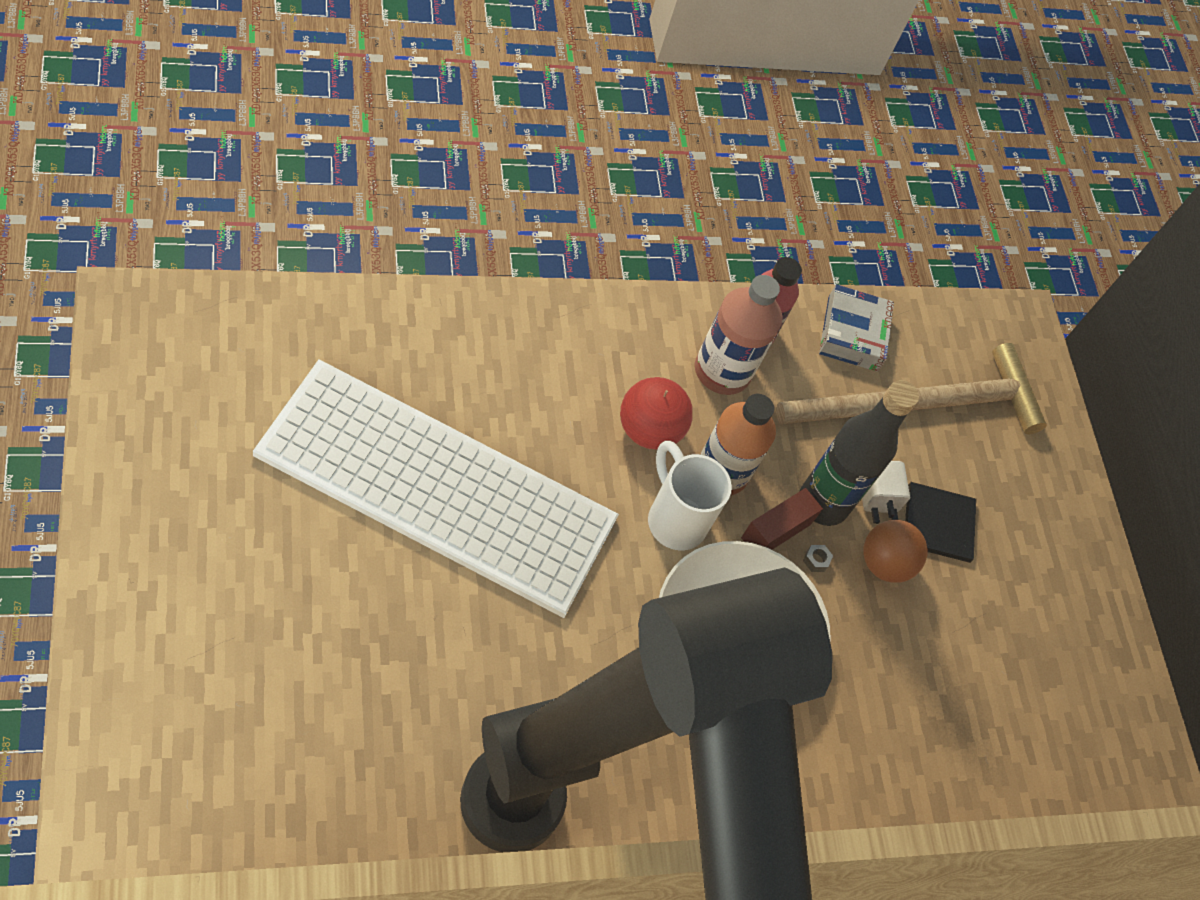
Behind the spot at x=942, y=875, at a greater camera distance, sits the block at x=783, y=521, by 0.50 meters.
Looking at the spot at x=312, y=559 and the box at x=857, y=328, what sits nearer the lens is the spot at x=312, y=559.
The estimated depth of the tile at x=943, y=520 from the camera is 1.59 meters.
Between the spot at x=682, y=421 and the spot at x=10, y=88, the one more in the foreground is the spot at x=682, y=421.
